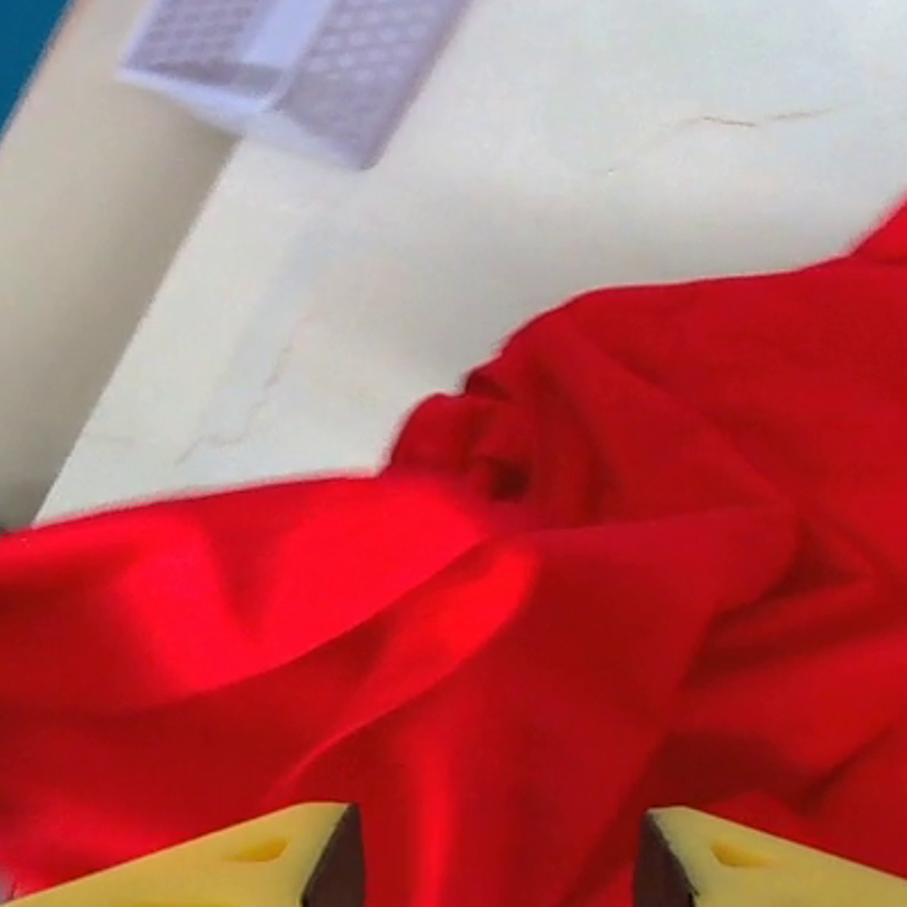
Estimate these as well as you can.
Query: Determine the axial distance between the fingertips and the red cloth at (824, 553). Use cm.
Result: The red cloth at (824, 553) is 19.6 centimetres ahead.
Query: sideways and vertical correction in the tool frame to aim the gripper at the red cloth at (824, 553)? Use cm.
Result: It's 11.1 centimetres to the right and 6.9 centimetres down.
